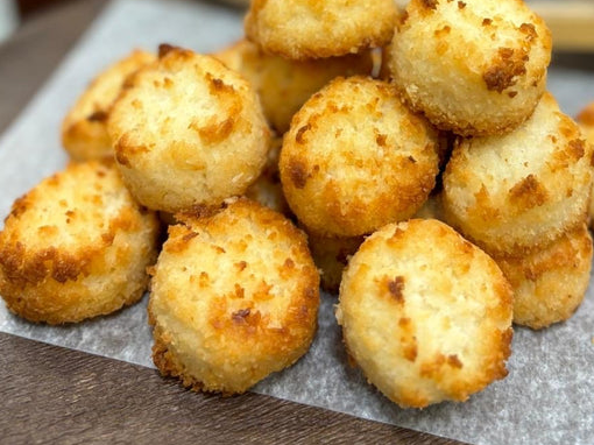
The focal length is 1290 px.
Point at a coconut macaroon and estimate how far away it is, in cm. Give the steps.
Position in the image: (232, 299)
Opposite edges: (192, 388), (271, 211)
Apparent size = sqrt((271 - 192)**2 + (388 - 211)**2) = 194 px
Physical size ~ 4.7 cm
Depth = focal length * physical size / apparent size = 1290 * 4.7 / 194 = 31.3 cm
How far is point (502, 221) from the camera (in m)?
0.325
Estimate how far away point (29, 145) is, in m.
0.406
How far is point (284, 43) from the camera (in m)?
0.343
